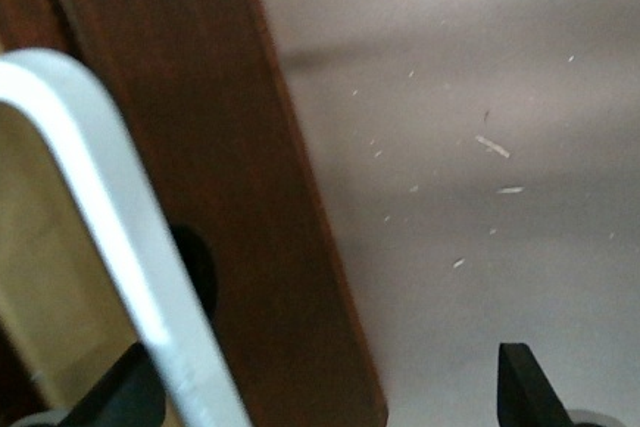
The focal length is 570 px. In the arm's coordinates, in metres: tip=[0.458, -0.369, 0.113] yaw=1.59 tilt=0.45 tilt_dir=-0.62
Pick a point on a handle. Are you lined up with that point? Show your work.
Handle: at (111, 231)
Going straight down, the gripper lands at: (411, 177)
Offset right in the image ≈ -0.032 m
Offset up in the image ≈ 0.063 m, after correcting for the viewing angle (in raw pixels, the point is below the landing spot)
Image right, in the arm's axes = (cos(yaw), sin(yaw)) = (cos(1.59), sin(1.59)) = (-0.019, 1.000)
Image up, in the arm's axes = (-sin(yaw), cos(yaw)) = (-1.000, -0.019)
Move = offset right × image right + offset up × image up = -0.032 × (-0.019, 1.000) + 0.063 × (-1.000, -0.019) = (-0.062, -0.033) m
New position = tip + move = (0.458, -0.369) + (-0.062, -0.033) = (0.396, -0.402) m
Length of the move = √((-0.062)² + (-0.033)²) = 0.070 m
Lined up (within 0.02 m)? 0.070 ≥ 0.02, so no
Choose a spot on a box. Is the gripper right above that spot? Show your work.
Box: at (230, 175)
Going straight down, the gripper lands at: (411, 177)
Offset right in the image ≈ -0.056 m
Offset up in the image ≈ 0.027 m
Image right, in the arm's axes = (cos(yaw), sin(yaw)) = (cos(1.59), sin(1.59)) = (-0.019, 1.000)
Image up, in the arm's axes = (-sin(yaw), cos(yaw)) = (-1.000, -0.019)
Move = offset right × image right + offset up × image up = -0.056 × (-0.019, 1.000) + 0.027 × (-1.000, -0.019) = (-0.026, -0.057) m
New position = tip + move = (0.458, -0.369) + (-0.026, -0.057) = (0.432, -0.426) m
Length of the move = √((-0.026)² + (-0.057)²) = 0.063 m
Lined up (within 0.02 m)? 0.063 ≥ 0.02, so no
